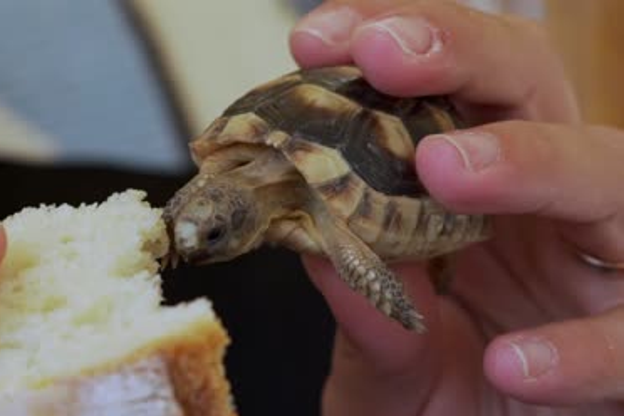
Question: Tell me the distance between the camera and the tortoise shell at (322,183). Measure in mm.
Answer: 227

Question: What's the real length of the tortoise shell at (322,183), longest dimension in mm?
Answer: 47

